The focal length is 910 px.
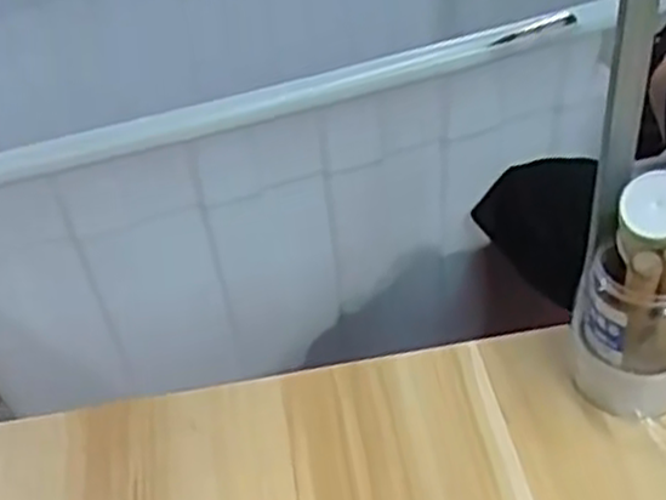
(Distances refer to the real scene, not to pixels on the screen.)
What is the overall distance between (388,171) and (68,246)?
1.232ft

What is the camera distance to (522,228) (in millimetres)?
1197

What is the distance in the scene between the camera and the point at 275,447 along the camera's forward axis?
0.656 metres

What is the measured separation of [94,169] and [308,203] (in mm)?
271

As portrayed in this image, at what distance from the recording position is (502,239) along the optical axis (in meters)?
1.200

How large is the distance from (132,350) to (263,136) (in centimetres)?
36.9

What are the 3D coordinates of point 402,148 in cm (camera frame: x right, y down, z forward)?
(8.0, -11.7, 105.6)

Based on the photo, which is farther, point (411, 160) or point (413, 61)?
point (411, 160)

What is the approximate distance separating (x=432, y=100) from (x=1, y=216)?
47.4 cm

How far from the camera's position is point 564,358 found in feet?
2.271

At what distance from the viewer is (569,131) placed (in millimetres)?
1136

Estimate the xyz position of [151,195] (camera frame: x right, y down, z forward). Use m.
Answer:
(-0.194, -0.057, 0.967)

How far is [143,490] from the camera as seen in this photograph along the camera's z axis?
2.079ft

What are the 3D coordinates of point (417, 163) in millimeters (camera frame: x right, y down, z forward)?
(101, -103, 1088)

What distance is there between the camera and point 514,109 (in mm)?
1076

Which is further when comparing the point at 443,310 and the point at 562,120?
the point at 443,310

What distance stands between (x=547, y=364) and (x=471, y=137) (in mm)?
449

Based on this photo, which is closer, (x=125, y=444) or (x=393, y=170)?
(x=125, y=444)

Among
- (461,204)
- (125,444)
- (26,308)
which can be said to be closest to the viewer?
(125,444)

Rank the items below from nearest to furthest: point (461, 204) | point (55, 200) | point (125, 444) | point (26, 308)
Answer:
point (125, 444)
point (55, 200)
point (26, 308)
point (461, 204)

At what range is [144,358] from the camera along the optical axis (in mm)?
1166

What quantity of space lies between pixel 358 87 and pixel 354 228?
24.1 cm

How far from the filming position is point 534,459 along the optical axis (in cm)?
65.1
